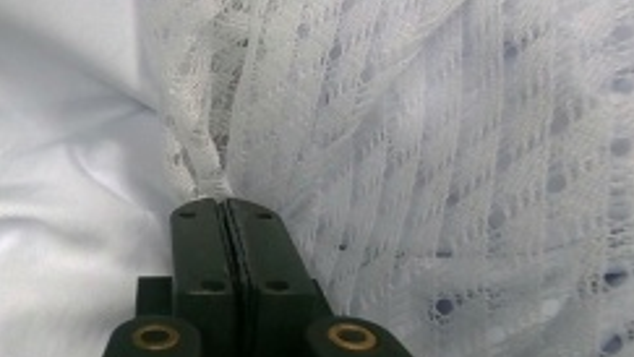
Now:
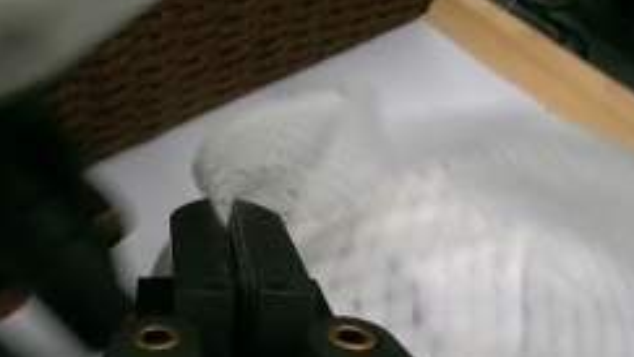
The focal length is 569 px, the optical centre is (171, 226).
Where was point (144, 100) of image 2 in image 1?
out of view
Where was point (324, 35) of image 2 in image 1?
out of view
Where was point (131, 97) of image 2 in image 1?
out of view
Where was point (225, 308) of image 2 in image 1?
on the gripper
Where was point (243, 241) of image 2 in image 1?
on the gripper
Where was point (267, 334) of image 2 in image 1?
on the gripper
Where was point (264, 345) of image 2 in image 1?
on the gripper
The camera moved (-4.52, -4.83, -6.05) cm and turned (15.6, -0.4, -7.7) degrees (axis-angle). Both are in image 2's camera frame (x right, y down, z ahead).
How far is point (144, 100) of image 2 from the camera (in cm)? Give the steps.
Same point in image 1: out of view, so can't triangulate
Estimated depth ≈ 29.6 cm
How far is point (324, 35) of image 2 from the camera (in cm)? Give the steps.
Same point in image 1: out of view, so can't triangulate
Estimated depth ≈ 34.1 cm
